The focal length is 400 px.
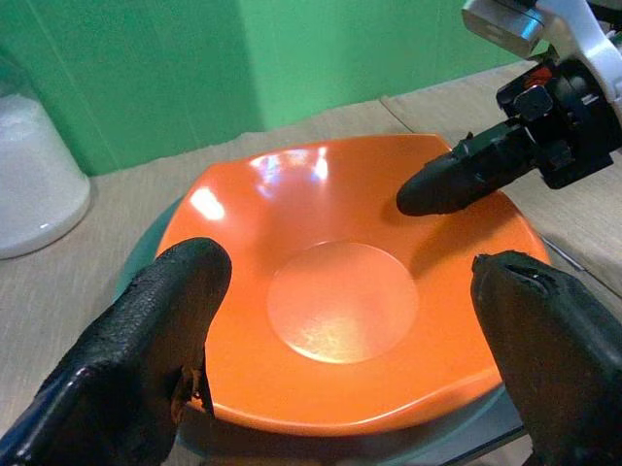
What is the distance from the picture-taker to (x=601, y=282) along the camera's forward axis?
0.252m

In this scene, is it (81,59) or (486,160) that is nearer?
(486,160)

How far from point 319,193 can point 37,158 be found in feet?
0.732

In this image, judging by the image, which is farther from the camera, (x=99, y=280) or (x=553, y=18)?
(x=99, y=280)

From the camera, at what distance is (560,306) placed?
0.069m

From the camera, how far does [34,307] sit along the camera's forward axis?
0.936 feet

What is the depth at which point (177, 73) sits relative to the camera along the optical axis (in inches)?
14.36

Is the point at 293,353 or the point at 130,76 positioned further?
the point at 130,76

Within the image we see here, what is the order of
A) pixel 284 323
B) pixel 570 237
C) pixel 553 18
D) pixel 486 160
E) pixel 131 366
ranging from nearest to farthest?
pixel 131 366 → pixel 553 18 → pixel 486 160 → pixel 284 323 → pixel 570 237

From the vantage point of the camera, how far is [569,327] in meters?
0.066

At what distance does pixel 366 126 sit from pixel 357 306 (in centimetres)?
24.0

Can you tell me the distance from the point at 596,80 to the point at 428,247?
117mm

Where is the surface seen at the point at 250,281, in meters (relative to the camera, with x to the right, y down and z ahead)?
(-0.040, 0.031, 0.247)

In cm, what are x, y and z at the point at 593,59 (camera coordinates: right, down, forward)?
(11.1, -6.9, 15.7)

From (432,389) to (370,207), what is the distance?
0.447ft

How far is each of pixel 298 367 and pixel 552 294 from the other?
15.3cm

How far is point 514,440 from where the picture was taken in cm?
19.1

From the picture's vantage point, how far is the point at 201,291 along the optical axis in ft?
0.279

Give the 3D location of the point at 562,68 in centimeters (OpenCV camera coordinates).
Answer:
(10.6, -7.0, 16.7)

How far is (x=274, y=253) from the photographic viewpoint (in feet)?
0.870

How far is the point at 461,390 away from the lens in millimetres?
143

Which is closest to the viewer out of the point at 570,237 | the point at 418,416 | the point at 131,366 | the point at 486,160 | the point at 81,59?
the point at 131,366

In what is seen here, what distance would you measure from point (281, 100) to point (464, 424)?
13.67 inches
